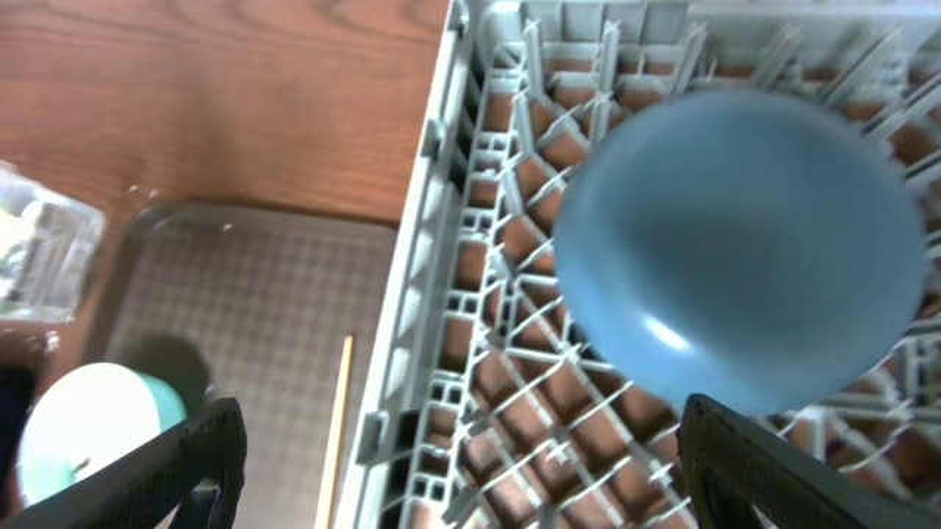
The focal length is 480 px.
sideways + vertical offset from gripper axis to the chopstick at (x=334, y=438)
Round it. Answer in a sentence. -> Relative to where the gripper currently aims, the chopstick at (x=334, y=438) lies 0.10 metres left and 0.21 metres down.
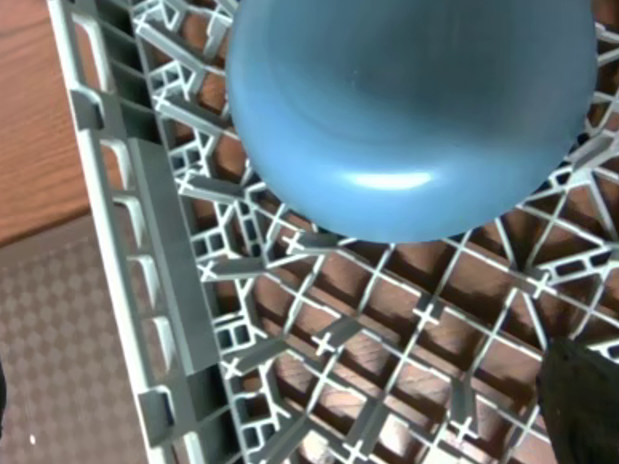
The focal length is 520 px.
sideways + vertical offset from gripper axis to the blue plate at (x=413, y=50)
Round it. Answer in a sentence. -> Relative to where the gripper currently aims, the blue plate at (x=413, y=50) lies 0.06 metres right and 0.03 metres up.
